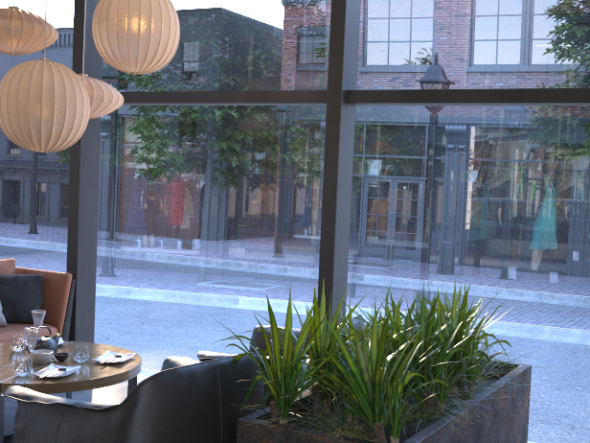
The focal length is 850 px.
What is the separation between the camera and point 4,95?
4.33m

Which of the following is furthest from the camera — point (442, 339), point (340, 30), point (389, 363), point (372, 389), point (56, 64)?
point (340, 30)

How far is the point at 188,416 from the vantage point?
329 cm

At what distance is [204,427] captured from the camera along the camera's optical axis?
3341 mm

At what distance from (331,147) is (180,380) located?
2.24m

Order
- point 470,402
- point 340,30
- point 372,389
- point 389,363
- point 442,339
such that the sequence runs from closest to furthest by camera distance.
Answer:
point 372,389 < point 389,363 < point 470,402 < point 442,339 < point 340,30

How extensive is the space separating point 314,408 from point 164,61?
2190 mm

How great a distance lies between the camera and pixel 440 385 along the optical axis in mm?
3643

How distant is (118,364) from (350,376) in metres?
1.97

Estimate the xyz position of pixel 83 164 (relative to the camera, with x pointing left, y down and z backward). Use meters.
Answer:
(1.51, -0.41, -6.18)

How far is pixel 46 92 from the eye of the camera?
14.1 feet

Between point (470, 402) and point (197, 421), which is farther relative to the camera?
point (470, 402)

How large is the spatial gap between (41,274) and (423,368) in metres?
3.52

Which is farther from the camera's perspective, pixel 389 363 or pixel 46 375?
pixel 46 375

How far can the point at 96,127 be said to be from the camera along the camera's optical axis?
6.26 meters

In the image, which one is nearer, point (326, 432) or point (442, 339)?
point (326, 432)

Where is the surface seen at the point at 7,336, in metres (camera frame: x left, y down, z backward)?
(1.89, 0.75, -5.66)

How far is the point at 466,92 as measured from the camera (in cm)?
476

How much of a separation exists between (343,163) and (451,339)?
1691 mm

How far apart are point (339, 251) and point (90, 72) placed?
2.35m

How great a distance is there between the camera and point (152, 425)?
10.5 feet

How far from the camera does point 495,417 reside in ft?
13.1

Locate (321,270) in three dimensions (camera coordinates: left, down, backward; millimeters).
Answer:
(-162, 302, -5188)
